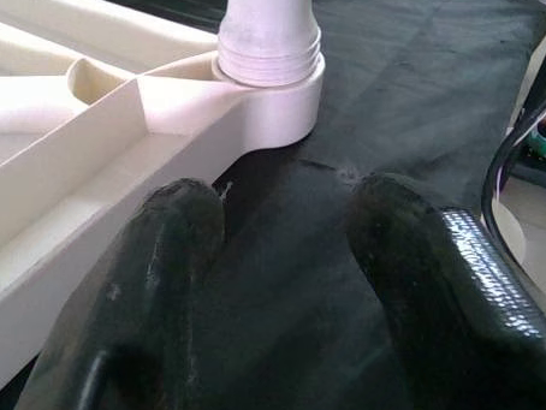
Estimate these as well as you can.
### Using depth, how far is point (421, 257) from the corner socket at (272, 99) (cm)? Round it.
19 cm

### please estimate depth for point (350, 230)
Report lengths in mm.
99 mm

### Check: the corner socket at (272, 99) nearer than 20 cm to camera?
no

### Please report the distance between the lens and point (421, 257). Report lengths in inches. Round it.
3 in

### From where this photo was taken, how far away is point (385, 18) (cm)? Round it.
39 cm

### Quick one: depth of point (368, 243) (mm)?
92 mm

